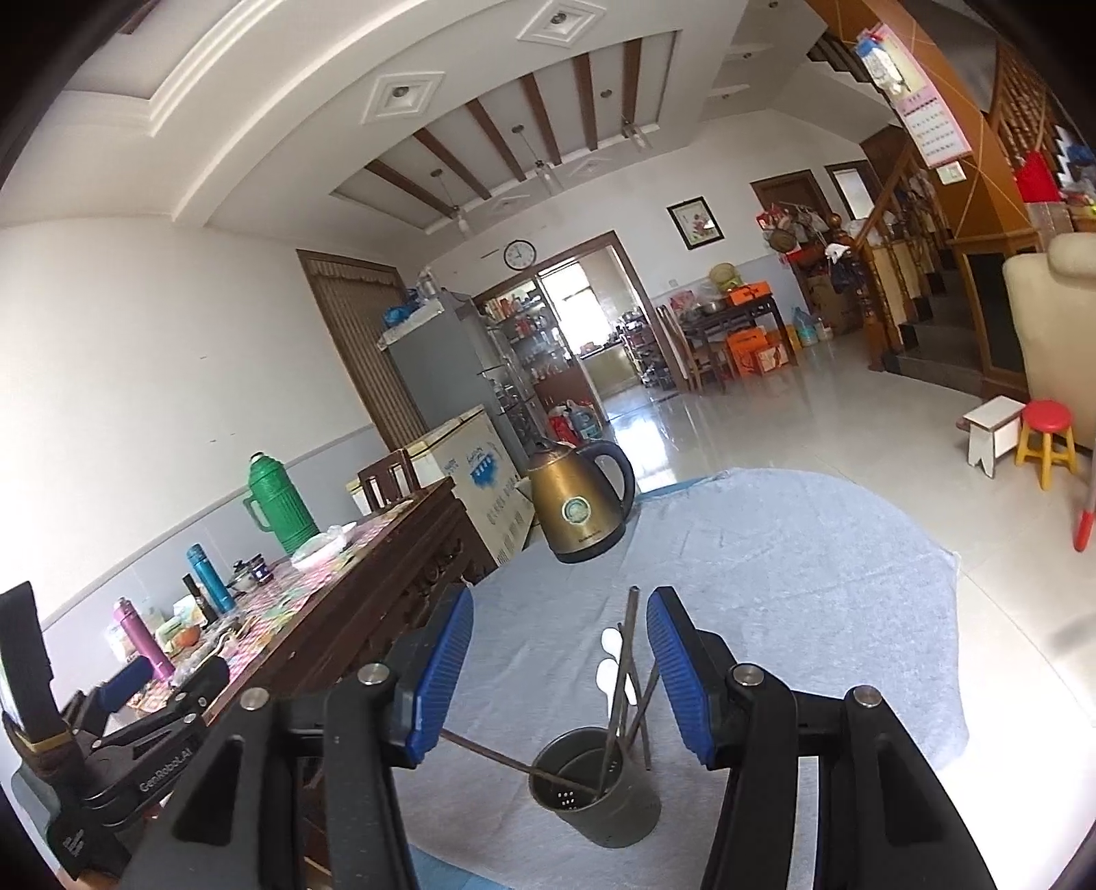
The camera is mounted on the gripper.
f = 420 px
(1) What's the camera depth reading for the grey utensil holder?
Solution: 24.1 centimeters.
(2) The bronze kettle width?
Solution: 19.9 centimeters.
